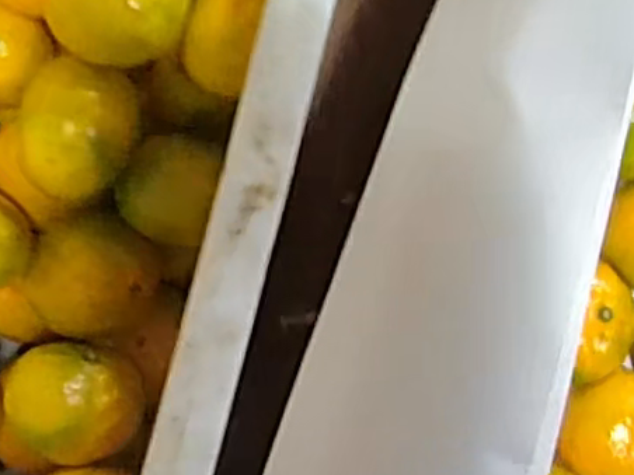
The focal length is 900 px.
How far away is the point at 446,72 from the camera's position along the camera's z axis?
358 mm

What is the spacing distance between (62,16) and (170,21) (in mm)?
48

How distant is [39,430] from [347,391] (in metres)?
0.187

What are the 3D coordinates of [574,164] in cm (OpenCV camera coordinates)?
(8.6, -2.4, 29.7)

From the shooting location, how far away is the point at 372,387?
1.100 ft

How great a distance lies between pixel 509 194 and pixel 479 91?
0.155 feet

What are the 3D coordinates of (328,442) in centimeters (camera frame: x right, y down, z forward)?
(0.5, 7.8, 34.3)

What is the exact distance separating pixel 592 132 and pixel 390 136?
3.98 inches

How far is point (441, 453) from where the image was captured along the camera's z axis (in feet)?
1.024

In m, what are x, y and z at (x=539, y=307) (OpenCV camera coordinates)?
(0.074, 0.023, 0.297)

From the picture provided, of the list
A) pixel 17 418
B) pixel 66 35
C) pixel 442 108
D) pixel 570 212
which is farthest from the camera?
pixel 17 418

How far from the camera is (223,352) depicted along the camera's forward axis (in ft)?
0.831

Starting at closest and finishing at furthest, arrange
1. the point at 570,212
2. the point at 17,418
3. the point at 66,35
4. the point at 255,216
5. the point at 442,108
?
the point at 255,216 < the point at 570,212 < the point at 442,108 < the point at 66,35 < the point at 17,418

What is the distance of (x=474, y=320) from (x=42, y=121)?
0.711 ft

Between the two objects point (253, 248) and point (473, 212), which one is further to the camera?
point (473, 212)

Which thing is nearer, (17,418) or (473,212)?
(473,212)

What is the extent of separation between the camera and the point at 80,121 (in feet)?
1.343

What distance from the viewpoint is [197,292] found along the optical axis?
0.256 m

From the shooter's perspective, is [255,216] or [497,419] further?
[497,419]

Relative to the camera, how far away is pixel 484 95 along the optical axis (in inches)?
13.09

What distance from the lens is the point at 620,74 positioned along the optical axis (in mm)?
293

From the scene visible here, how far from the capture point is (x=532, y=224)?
11.94 inches

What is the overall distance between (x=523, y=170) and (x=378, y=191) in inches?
2.99
